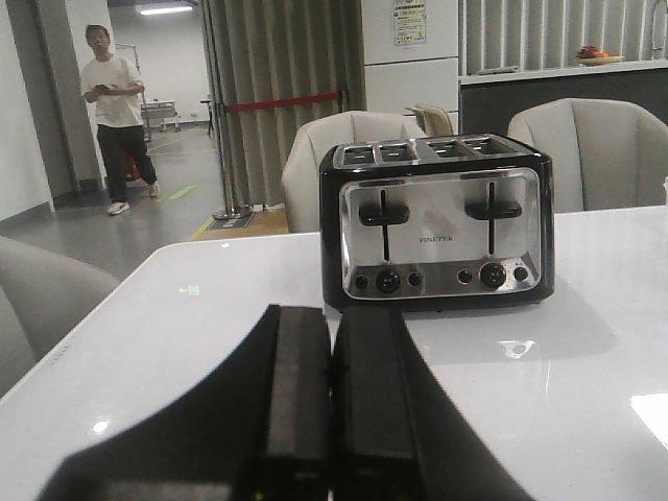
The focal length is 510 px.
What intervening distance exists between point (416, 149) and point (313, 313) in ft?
1.861

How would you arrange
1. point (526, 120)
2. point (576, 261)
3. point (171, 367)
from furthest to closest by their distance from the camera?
point (526, 120) > point (576, 261) > point (171, 367)

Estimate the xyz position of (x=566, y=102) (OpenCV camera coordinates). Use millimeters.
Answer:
(645, -347, 1438)

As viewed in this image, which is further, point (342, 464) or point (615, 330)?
point (615, 330)

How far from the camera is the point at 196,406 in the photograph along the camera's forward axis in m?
0.078

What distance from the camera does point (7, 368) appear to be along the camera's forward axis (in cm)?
60.9

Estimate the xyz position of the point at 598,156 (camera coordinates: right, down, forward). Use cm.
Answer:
(71.6, -19.3, 140.0)

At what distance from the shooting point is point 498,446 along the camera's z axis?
0.380 meters

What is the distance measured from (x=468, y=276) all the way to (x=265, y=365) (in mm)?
506

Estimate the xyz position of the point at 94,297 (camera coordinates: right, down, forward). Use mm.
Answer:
(-347, 102, 744)

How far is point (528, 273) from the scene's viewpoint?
57.0cm

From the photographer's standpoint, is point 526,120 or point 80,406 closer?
point 80,406

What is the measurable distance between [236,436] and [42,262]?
749 mm

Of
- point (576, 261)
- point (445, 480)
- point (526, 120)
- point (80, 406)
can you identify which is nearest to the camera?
point (445, 480)

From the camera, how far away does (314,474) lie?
2.85 inches

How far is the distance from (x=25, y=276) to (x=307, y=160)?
93.0cm

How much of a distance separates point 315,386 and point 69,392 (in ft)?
1.625

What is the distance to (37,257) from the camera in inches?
27.97

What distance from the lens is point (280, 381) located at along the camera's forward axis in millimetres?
90

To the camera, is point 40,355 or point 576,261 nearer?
point 40,355

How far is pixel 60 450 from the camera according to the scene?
41.5 cm

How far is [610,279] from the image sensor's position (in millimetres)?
655

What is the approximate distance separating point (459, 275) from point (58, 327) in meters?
0.523
